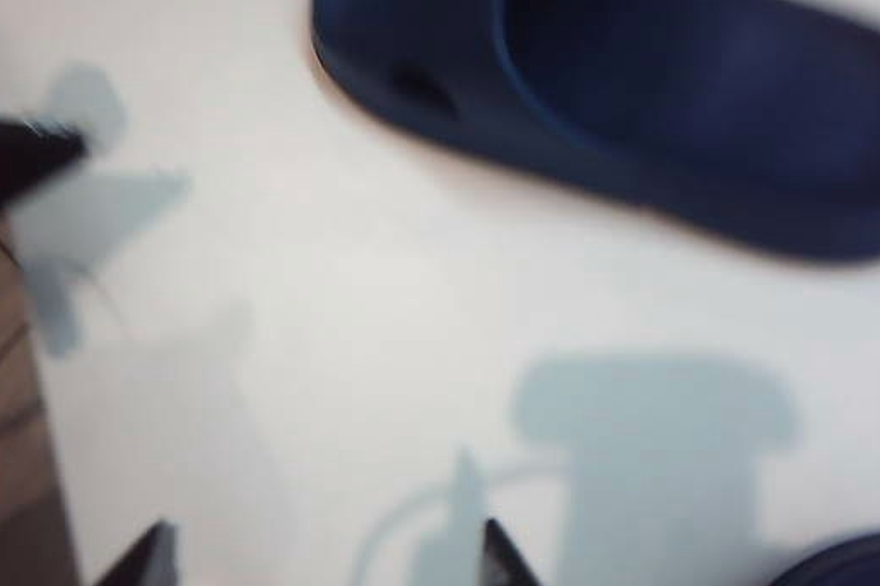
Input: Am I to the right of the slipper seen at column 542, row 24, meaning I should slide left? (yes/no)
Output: no
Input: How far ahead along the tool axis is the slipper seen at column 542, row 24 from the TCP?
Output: 244 mm
